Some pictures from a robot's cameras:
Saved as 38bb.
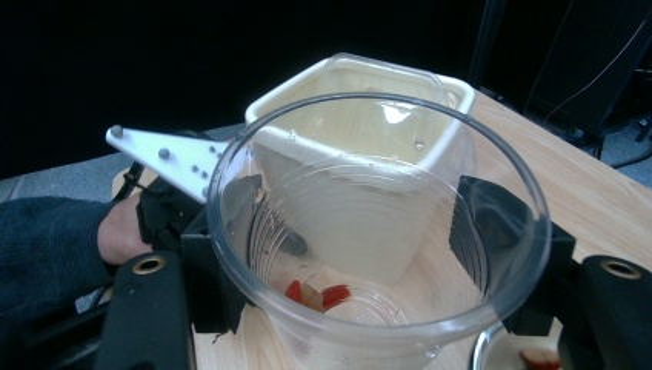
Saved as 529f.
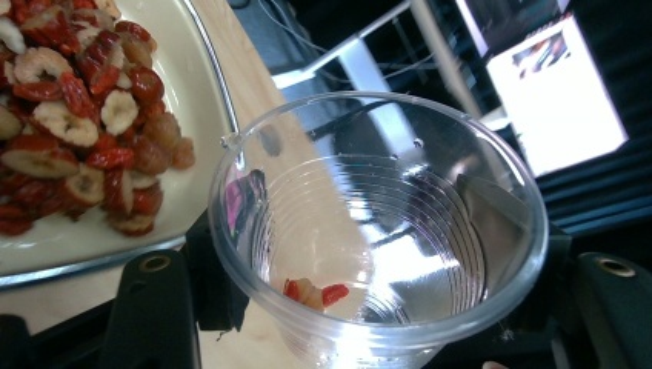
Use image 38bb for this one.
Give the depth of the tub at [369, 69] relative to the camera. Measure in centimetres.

About 34.3 centimetres.

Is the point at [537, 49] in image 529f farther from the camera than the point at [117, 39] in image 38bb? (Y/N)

Y.

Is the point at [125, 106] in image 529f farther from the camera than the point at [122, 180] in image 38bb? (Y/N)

N.

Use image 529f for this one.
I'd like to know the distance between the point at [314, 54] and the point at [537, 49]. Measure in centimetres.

About 116.2 centimetres.

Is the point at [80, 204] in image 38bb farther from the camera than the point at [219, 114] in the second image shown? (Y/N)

Y.

